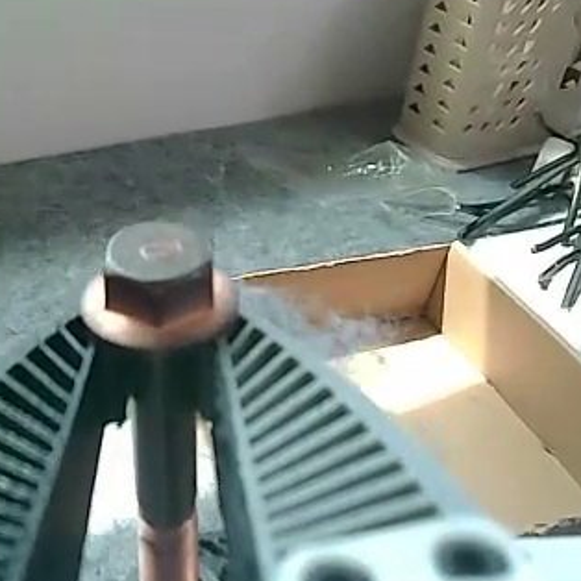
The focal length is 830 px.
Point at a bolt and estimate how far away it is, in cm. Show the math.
Location: (156, 261)
Opposite edges: (104, 273), (211, 273)
Size in the image = 211 - 104 = 107 px
True size ~ 1.5 cm
Distance from the camera = focal length * true size / size in the image = 830 * 1.5 / 107 = 11.6 cm
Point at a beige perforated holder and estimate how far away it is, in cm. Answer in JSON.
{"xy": [513, 36], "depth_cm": 59.7}
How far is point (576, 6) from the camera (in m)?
0.604
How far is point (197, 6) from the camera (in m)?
0.566
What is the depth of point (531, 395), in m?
0.394
